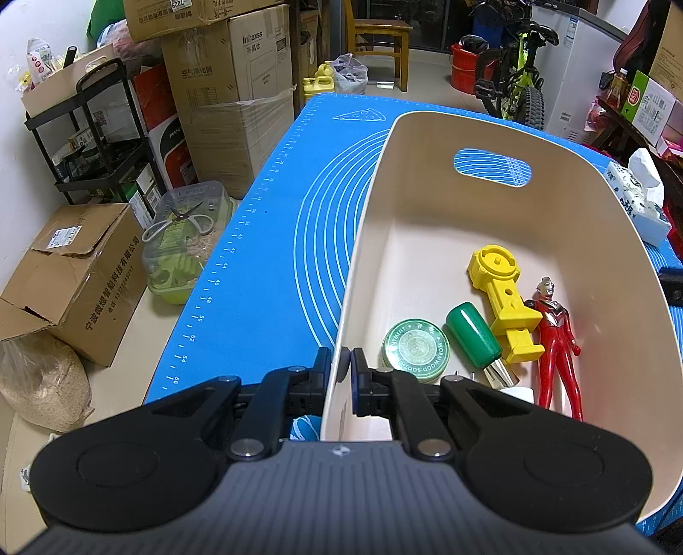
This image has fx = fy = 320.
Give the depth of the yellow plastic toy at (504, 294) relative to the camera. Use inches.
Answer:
9.3 in
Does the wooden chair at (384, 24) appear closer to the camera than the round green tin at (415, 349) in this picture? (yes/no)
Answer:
no
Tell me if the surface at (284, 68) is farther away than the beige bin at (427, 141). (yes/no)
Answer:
yes
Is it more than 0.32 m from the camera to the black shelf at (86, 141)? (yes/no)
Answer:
yes
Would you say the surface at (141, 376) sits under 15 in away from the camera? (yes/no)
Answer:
no
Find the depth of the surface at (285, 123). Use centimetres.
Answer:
102.3 cm
